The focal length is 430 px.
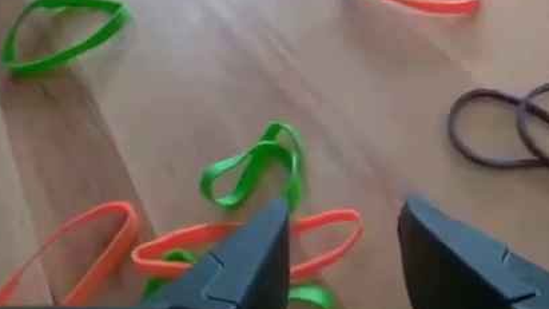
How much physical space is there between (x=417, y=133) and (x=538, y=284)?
3.97 inches

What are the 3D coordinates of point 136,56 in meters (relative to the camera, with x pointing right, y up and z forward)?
(-0.066, 0.048, 0.215)

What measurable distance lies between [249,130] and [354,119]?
0.141ft

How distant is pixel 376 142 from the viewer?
0.160 m

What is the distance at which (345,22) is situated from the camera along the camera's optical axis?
0.625 feet

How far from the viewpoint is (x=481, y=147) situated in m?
0.148

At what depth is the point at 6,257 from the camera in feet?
0.596

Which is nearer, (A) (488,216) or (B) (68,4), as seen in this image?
(A) (488,216)

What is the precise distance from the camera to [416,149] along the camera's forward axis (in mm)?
155

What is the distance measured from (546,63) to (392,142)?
0.067 m

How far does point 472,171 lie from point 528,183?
1.8cm

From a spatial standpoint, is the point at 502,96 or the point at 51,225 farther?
the point at 51,225

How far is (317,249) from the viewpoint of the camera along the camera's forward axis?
14.9 cm

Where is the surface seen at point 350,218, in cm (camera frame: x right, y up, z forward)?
(2.7, -2.2, 15.0)

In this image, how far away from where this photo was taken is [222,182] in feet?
0.558

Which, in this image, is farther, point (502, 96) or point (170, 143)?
point (170, 143)

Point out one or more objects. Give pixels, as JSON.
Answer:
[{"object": "orange band", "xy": [214, 232]}, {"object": "green band", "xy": [257, 165]}]

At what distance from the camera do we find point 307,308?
0.141m
